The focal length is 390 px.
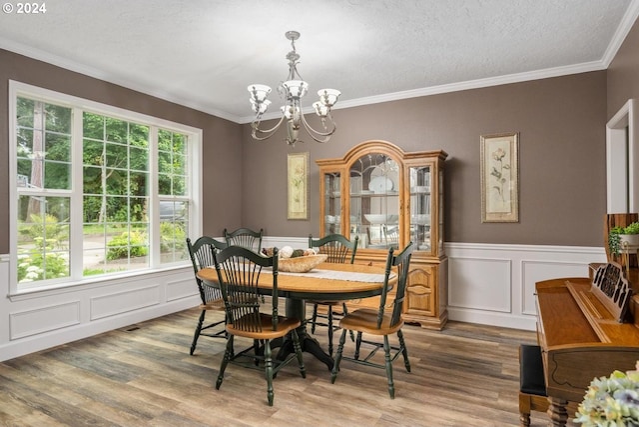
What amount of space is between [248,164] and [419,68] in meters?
2.91

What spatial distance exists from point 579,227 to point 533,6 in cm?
220

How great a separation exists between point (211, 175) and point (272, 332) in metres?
3.22

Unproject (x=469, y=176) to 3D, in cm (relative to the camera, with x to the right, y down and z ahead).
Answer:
(165, -41, 426)

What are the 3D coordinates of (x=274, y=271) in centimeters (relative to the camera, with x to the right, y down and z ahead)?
(-29, 37, 248)

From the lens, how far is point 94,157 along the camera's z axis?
3.97 metres

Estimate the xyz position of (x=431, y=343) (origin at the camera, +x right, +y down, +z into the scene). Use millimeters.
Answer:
(1043, 1205, 3605)

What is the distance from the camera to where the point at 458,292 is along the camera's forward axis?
14.2 feet

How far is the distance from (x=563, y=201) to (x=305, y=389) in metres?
3.08

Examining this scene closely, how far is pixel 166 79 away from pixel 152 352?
8.96 feet

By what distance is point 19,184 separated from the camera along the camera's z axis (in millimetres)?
3387

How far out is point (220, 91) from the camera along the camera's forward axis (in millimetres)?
4527

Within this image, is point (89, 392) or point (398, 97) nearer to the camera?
point (89, 392)

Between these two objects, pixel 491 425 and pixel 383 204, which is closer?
pixel 491 425

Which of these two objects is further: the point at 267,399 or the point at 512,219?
the point at 512,219

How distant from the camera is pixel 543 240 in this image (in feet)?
12.9

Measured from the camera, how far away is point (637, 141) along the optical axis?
8.98 feet

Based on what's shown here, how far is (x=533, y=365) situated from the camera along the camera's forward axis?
191cm

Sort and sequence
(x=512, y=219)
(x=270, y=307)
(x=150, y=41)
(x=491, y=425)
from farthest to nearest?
(x=270, y=307), (x=512, y=219), (x=150, y=41), (x=491, y=425)

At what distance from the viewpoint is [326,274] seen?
10.1ft

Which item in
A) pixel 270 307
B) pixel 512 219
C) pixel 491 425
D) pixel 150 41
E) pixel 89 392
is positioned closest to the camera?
pixel 491 425

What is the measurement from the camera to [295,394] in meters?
2.63

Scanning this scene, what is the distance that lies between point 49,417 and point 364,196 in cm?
337
